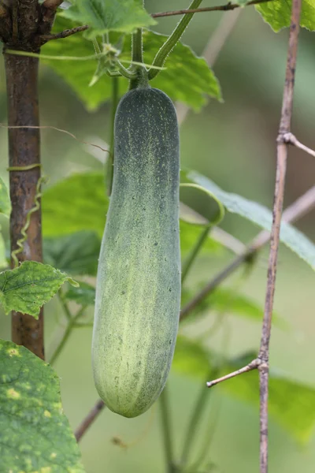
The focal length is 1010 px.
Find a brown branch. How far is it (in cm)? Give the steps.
Pixel: (24, 182)
Endpoints: (21, 57), (33, 352)
Span in the image = √((33 - 21)² + (352 - 57)²) = 295 px
Physical span ≈ 17.5 cm
Distance = focal length · physical span / span in the image = 1010 · 17.5 / 295 = 59.9 cm
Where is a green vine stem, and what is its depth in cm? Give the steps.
Pixel: (112, 134)
Endpoints: (109, 195), (115, 77)
Span in the image = √((115 - 109)² + (195 - 77)²) = 118 px
Physical span ≈ 8.1 cm
Distance = focal length · physical span / span in the image = 1010 · 8.1 / 118 = 69.3 cm
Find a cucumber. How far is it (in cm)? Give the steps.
Pixel: (139, 257)
Endpoints: (127, 415), (149, 87)
Span in the image = √((149 - 127)² + (415 - 87)²) = 329 px
Physical span ≈ 18.6 cm
Distance = focal length · physical span / span in the image = 1010 · 18.6 / 329 = 57.1 cm
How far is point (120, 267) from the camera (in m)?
0.565
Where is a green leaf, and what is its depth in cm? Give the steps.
Pixel: (171, 80)
Endpoints: (42, 51), (218, 84)
Span in the image = √((218 - 42)² + (84 - 51)²) = 179 px
Physical span ≈ 12.9 cm
Distance = focal length · physical span / span in the image = 1010 · 12.9 / 179 = 72.8 cm
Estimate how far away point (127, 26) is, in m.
0.506
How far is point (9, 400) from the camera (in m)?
0.533
